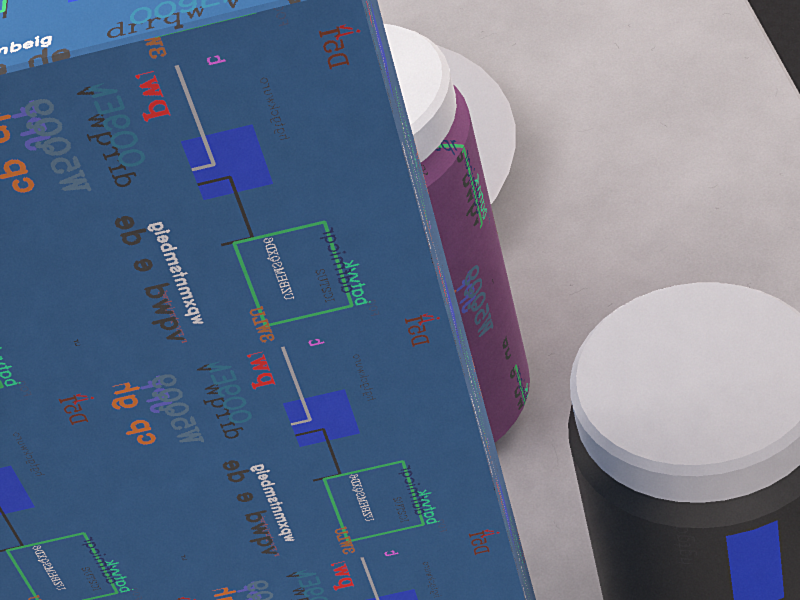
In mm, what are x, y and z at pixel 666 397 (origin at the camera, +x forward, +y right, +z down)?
(455, 70, 26)

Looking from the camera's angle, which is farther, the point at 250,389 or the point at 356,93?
the point at 250,389

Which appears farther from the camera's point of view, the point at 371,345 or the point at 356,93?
the point at 371,345

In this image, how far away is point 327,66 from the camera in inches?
11.89

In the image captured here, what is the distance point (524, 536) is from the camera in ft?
1.902

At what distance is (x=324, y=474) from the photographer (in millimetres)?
377

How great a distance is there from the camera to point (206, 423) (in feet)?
1.187

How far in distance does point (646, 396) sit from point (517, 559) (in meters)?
0.059

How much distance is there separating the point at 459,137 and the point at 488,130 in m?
0.179

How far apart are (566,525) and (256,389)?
0.805 ft

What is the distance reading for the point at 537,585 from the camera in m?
0.565

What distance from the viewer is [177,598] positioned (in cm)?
40.2

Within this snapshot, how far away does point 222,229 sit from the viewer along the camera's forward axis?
325 millimetres

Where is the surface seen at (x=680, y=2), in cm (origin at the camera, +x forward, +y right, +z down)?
(76.5, 12.4, -13.2)

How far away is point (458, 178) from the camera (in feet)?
1.735

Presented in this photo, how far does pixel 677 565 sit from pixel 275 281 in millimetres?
178

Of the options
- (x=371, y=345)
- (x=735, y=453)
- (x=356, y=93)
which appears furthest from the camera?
(x=735, y=453)

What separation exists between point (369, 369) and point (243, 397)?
2.7 cm

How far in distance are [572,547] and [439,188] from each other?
0.134m

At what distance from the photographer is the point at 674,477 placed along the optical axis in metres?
0.440

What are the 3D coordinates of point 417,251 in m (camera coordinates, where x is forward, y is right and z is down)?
(0.335, 0.003, -0.009)

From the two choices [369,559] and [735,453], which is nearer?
[369,559]

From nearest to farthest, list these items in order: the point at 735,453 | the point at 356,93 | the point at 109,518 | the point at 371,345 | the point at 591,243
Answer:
the point at 356,93 → the point at 371,345 → the point at 109,518 → the point at 735,453 → the point at 591,243
